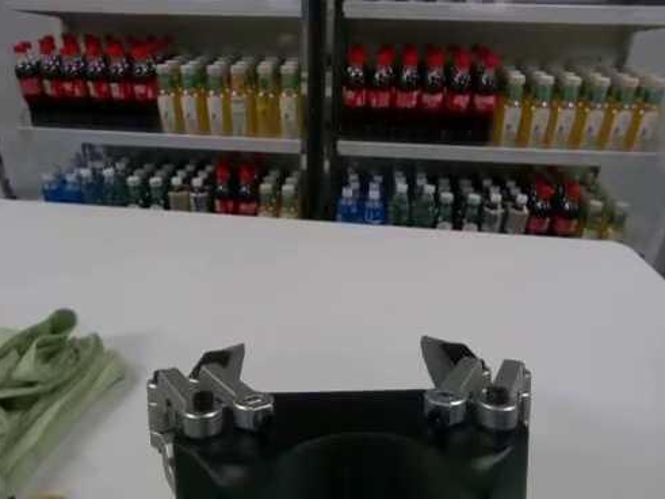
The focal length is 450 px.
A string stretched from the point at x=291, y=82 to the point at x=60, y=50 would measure seventy-one centimetres.
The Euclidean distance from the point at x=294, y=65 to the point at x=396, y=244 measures eighty-nine centimetres.
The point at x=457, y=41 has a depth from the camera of one hundred forty-five centimetres.
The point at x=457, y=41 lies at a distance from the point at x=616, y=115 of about fifty-three centimetres.
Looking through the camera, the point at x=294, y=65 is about one hundred twenty-nine centimetres away.
